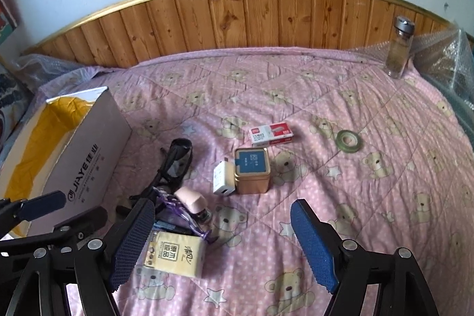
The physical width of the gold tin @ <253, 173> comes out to 5 centimeters.
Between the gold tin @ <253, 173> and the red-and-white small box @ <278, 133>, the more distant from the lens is the red-and-white small box.
